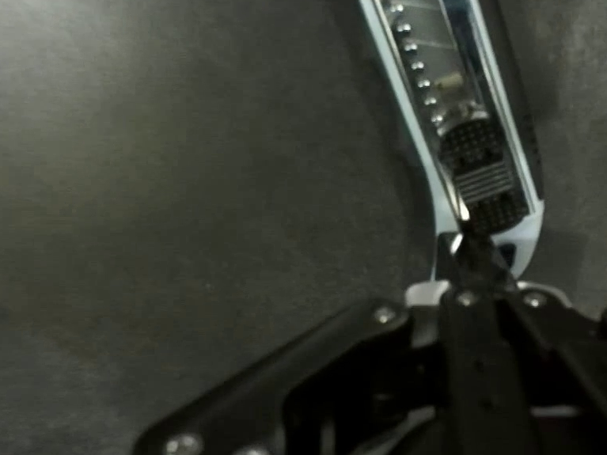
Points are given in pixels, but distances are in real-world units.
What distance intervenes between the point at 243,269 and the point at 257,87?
0.205ft

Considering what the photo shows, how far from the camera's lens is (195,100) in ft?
0.56

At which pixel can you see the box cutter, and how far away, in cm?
(462, 96), 14.8 cm

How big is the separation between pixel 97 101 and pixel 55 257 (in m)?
0.06

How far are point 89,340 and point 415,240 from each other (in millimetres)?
120

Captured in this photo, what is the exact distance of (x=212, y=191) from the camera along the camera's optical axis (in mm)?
185

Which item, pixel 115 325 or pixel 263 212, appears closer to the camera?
pixel 263 212

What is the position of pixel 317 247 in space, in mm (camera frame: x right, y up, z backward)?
(5, -6, -193)

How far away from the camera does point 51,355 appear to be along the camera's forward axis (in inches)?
8.69

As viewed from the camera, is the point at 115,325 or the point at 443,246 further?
the point at 115,325

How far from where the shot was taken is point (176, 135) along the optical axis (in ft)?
0.58

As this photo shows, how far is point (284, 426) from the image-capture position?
92 millimetres

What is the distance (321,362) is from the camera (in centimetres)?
10.3

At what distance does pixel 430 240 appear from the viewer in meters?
0.19

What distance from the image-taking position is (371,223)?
187 mm

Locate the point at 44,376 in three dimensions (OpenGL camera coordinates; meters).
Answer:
(-0.094, -0.054, -0.226)

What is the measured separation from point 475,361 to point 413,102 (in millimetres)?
79

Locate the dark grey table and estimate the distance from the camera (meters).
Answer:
(94, 241), 0.196 meters

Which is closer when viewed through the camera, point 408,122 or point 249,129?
point 408,122
